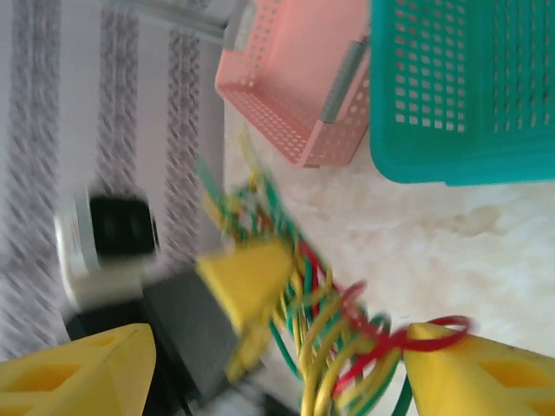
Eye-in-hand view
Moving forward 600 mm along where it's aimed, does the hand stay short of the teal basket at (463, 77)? No.
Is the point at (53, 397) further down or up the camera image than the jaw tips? Down.
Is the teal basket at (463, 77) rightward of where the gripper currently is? Yes.
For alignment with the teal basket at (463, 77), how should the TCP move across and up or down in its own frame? Right 164 mm and up 50 mm.
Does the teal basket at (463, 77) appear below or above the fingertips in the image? Above.
